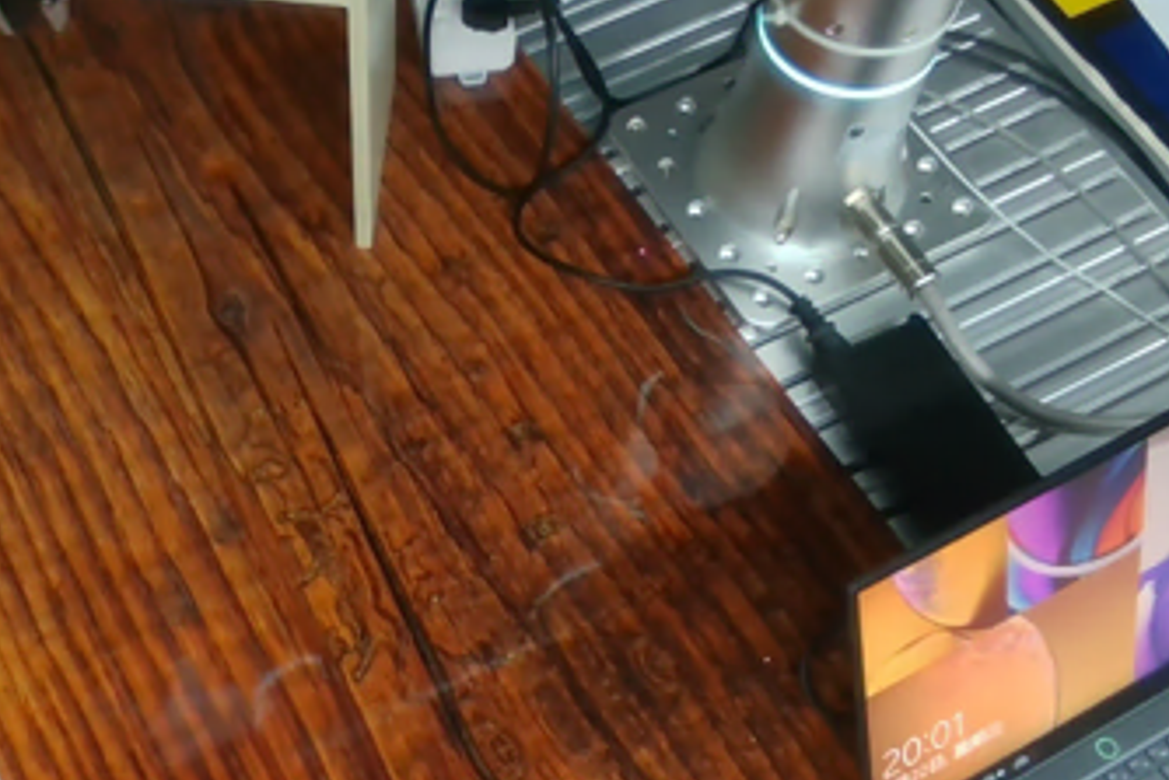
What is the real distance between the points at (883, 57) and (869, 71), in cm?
1.4
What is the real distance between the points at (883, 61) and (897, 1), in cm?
5.4
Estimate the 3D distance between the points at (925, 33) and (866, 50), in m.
0.04
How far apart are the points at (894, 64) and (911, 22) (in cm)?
3.9
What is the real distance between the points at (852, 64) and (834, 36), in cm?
2.6
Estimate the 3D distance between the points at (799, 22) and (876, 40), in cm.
5.1
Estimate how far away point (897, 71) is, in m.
1.07
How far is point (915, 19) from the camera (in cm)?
102.3
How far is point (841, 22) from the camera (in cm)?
103.0
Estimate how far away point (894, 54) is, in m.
1.05
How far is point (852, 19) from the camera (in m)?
1.02
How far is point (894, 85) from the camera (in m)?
1.08
